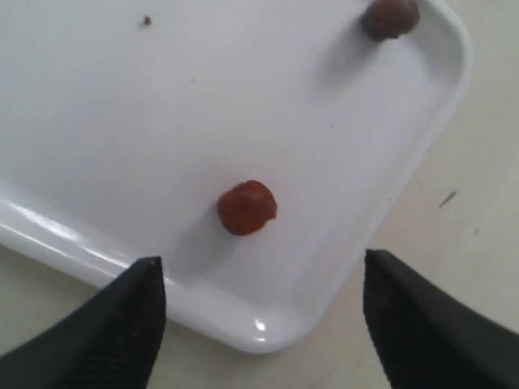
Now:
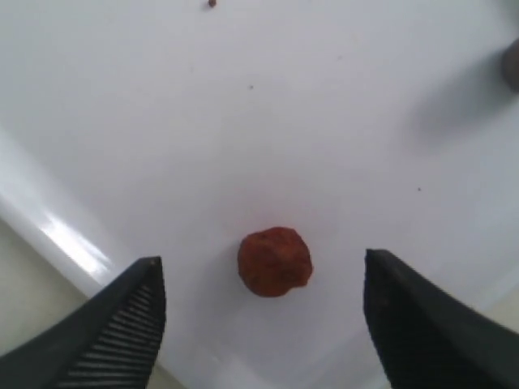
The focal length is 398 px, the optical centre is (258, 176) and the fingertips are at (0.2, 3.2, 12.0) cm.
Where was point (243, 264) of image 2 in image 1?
[224, 215]
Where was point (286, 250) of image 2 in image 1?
[256, 193]
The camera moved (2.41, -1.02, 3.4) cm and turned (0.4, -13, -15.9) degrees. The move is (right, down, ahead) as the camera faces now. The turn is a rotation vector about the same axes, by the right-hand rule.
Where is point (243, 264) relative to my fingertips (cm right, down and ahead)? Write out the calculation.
Match in image 1: (224, 215)
Lens distortion: small
With the camera's turn undone = (224, 215) rotated by (-0.4, 13, 15.9) degrees = (304, 220)
Disparity in x = 304 − 243 = 61 px
Pixels from centre = 304 − 258 = 46 px
Depth = (focal length × move right − pixels from centre × move ahead) / disparity = (398 × 2.41 − 46 × 3.4) / 61 = (959.18 − 156.4) / 61 = 802.78 / 61 = 13.2 cm
Right of the camera = (x − centre x) × depth / focal length = (243 − 258) × 13.2 / 398 = -0.5 cm
Down from the camera = (y − centre y) × depth / focal length = (264 − 176) × 13.2 / 398 = 2.9 cm
Offset = (right, down, depth) − fingertips = (-0.5, 2.9, 13.2) − (0.2, 3.2, 12.0) = (-0.7, -0.3, 1.2) cm
Is that point where the fingertips would close? maybe
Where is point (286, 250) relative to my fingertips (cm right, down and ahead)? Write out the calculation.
Match in image 1: (256, 193)
Lens distortion: small
With the camera's turn undone = (256, 193) rotated by (-0.4, 13, 15.9) degrees = (341, 208)
Disparity in x = 341 − 286 = 55 px
Pixels from centre = 341 − 258 = 83 px
Depth = (focal length × move right − pixels from centre × move ahead) / disparity = (398 × 2.41 − 83 × 3.4) / 55 = (959.18 − 282.2) / 55 = 676.98 / 55 = 12.3 cm
Right of the camera = (x − centre x) × depth / focal length = (286 − 258) × 12.3 / 398 = 0.9 cm
Down from the camera = (y − centre y) × depth / focal length = (250 − 176) × 12.3 / 398 = 2.3 cm
Offset = (right, down, depth) − fingertips = (0.9, 2.3, 12.3) − (0.2, 3.2, 12.0) = (0.7, -0.9, 0.3) cm
Is that point where the fingertips would close? maybe
